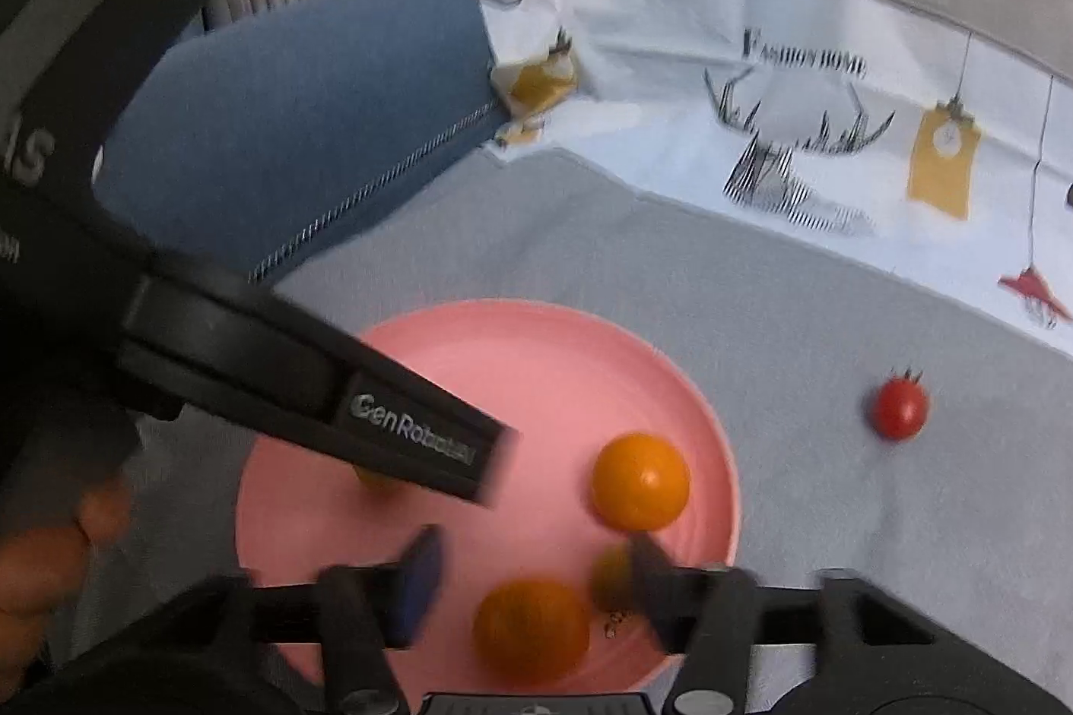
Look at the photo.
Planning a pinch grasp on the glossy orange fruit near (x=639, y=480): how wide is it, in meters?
0.039 meters

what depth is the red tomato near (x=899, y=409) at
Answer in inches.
9.7 inches

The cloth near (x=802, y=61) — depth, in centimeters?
39.6 centimeters

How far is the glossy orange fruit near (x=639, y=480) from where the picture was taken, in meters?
0.206 meters

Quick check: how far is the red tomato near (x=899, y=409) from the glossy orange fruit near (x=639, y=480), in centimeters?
15.2 centimeters

